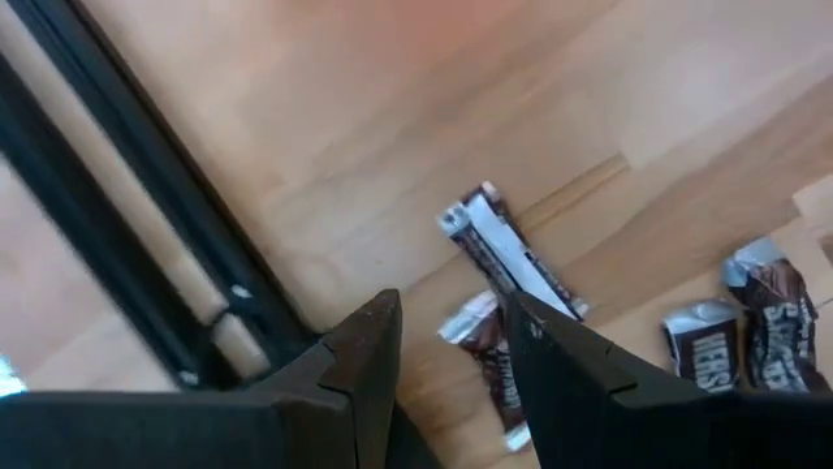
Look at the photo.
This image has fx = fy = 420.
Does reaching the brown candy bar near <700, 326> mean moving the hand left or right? Right
